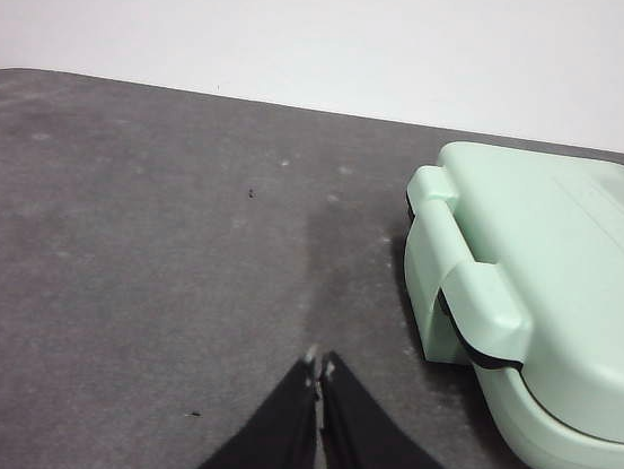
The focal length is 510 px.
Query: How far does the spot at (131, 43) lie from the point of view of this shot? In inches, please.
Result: 26.3
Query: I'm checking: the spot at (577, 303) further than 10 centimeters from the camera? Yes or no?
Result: Yes.
